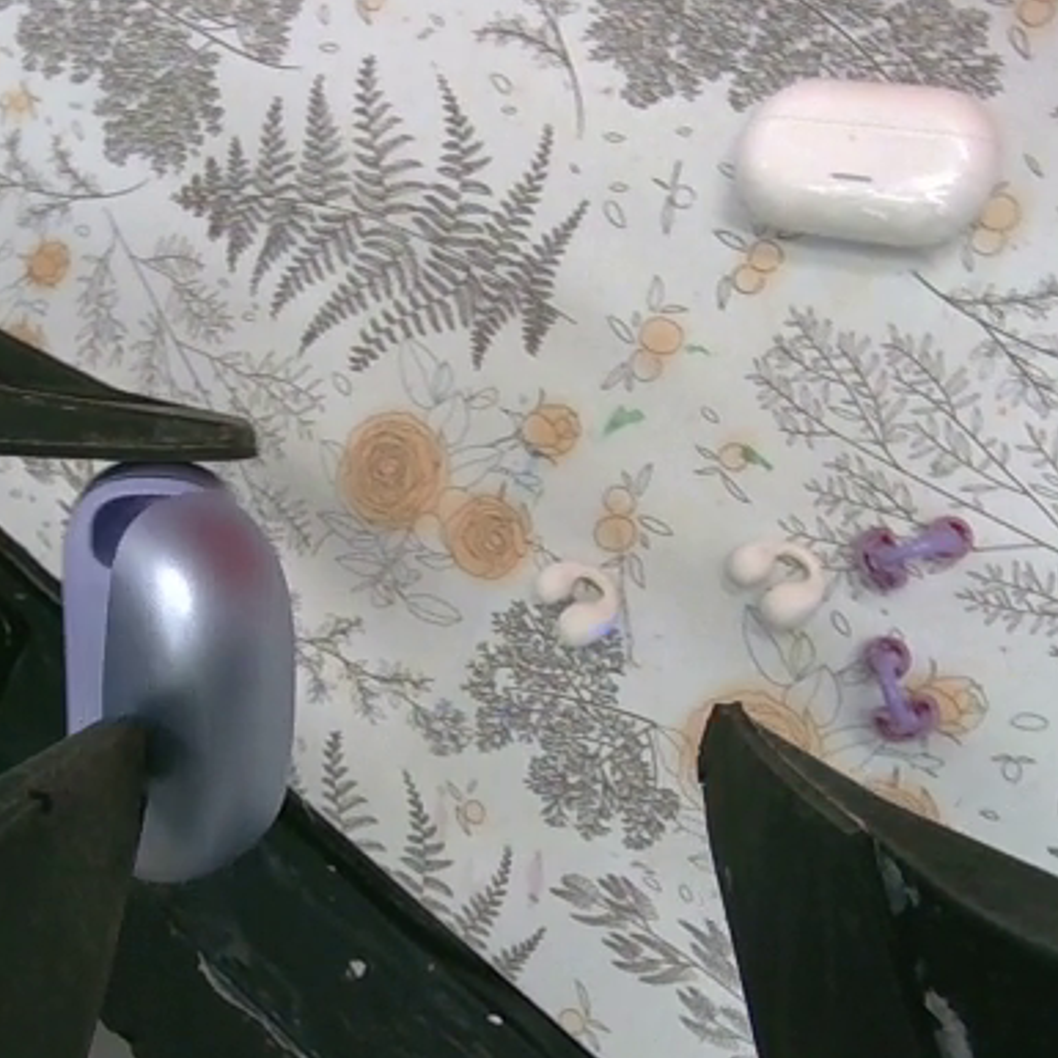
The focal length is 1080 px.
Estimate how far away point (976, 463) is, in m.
0.292
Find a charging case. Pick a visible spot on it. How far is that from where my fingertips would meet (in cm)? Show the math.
Where the fingertips would meet: at (425, 742), depth ≈ 14.9 cm
Charging case: at (864, 163), depth ≈ 27.9 cm
Forward = object depth - fingertip depth = 27.9 - 14.9 = 13.0 cm
Right of the fingertips ≈ 11.3 cm
Down from the fingertips ≈ -13.3 cm
Straight-line distance = √(forward² + right² + down²) = √(13.0² + 11.3² + (-13.3)²) = 21.8 cm
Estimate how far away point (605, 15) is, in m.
0.329
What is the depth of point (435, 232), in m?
0.355
